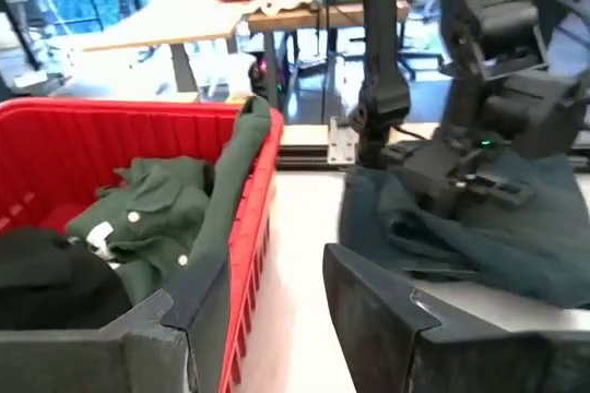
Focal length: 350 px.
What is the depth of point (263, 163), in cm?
38.1
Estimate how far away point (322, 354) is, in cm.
42.6
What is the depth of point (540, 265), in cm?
39.3
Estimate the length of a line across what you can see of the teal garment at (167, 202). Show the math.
Physical size ≈ 17.0 cm
Edges: (110, 256), (208, 165)
Size in the image = √((208 - 110)² + (256 - 165)²) = 134 px
